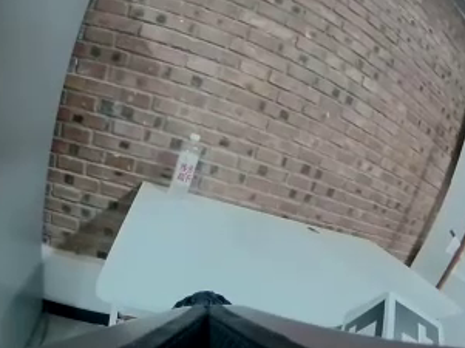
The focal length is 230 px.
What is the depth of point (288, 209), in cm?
98.0
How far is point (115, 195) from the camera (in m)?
0.846
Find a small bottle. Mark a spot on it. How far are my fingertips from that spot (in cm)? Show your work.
Where the fingertips would meet: at (218, 298), depth: about 11.0 cm
Small bottle: at (189, 158), depth: about 73.8 cm
Ahead = object depth - fingertip depth = 73.8 - 11.0 = 62.8 cm
Right of the fingertips: about -5.2 cm
Down from the fingertips: about -15.9 cm
Total distance = sqrt(ahead^2 + right^2 + down^2) = sqrt(62.8^2 + (-5.2)^2 + (-15.9)^2) = 65.0 cm
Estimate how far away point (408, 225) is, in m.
1.171
